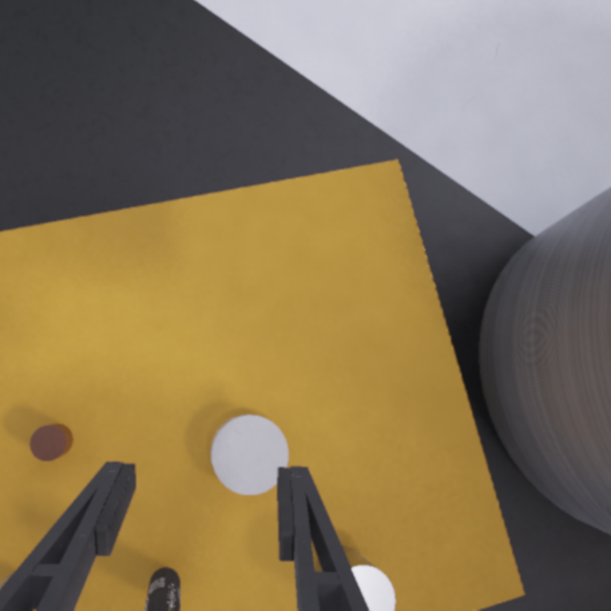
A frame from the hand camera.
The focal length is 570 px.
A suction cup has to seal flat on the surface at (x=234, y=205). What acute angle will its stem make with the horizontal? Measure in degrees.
90
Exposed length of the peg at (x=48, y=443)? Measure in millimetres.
10
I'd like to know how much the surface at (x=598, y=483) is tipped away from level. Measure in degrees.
86
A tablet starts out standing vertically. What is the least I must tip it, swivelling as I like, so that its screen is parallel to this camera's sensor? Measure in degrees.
75
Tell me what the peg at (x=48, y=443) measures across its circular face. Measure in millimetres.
10
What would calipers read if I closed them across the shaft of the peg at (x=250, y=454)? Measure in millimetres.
22
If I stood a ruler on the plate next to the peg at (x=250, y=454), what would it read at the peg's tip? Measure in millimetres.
8
